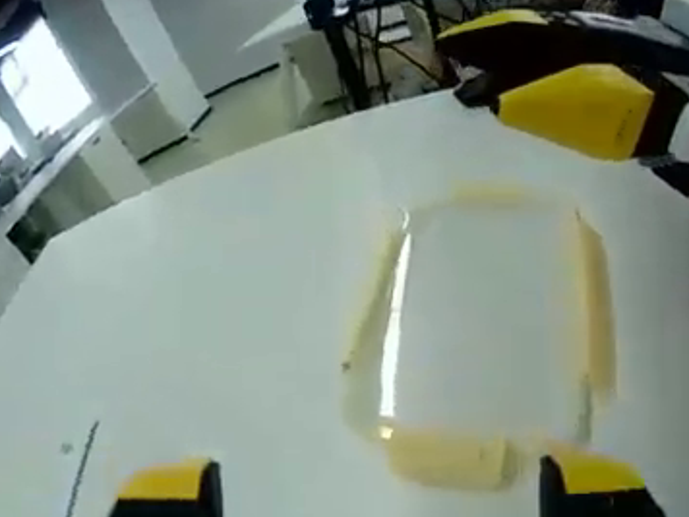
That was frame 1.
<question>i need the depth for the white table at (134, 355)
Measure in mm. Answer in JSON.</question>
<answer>{"answer_mm": 366}</answer>
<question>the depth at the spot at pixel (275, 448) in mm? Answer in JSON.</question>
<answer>{"answer_mm": 236}</answer>
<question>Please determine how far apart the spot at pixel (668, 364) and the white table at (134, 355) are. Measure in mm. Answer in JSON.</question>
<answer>{"answer_mm": 441}</answer>
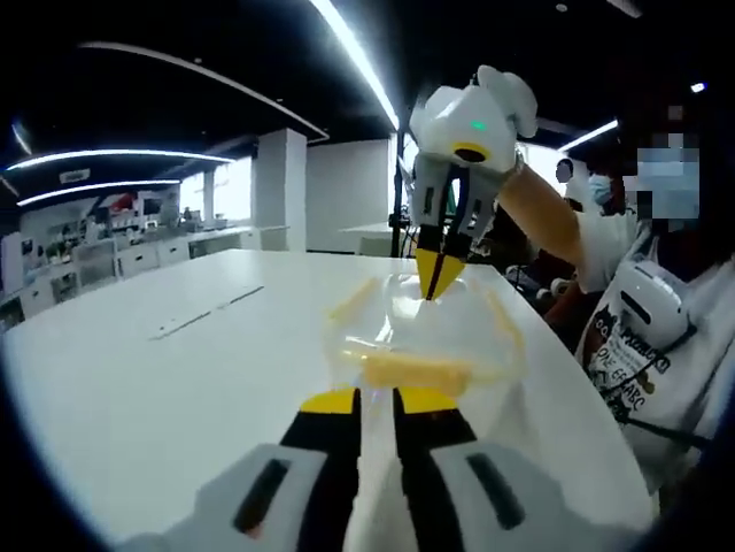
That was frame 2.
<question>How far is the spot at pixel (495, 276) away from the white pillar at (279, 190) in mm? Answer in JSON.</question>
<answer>{"answer_mm": 4297}</answer>
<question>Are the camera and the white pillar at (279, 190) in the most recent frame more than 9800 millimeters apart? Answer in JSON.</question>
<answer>{"answer": false}</answer>
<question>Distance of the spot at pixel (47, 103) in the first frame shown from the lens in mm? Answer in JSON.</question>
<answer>{"answer_mm": 3914}</answer>
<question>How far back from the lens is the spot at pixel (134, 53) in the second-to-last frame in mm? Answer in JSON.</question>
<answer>{"answer_mm": 3219}</answer>
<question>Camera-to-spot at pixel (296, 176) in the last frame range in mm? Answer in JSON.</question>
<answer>{"answer_mm": 4305}</answer>
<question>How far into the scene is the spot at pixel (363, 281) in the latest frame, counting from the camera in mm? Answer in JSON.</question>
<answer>{"answer_mm": 579}</answer>
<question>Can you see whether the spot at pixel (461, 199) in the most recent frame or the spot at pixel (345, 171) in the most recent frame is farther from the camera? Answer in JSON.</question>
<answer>{"answer": "spot at pixel (345, 171) in the most recent frame"}</answer>
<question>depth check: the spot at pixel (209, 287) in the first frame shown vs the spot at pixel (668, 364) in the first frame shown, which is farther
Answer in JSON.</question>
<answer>{"answer": "spot at pixel (209, 287) in the first frame shown"}</answer>
